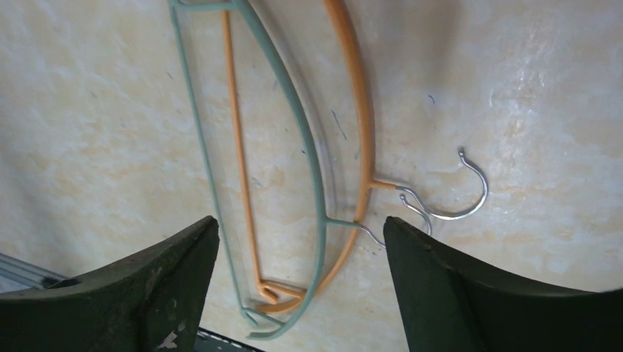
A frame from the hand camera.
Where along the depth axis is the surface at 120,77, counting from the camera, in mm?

about 291 millimetres

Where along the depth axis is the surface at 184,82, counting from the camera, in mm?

about 267 millimetres

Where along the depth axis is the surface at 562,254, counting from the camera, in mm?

about 220 millimetres

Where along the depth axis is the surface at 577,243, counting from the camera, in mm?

about 213 millimetres

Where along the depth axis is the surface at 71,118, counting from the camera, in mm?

about 344 millimetres

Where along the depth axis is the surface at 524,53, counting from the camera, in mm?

about 176 millimetres

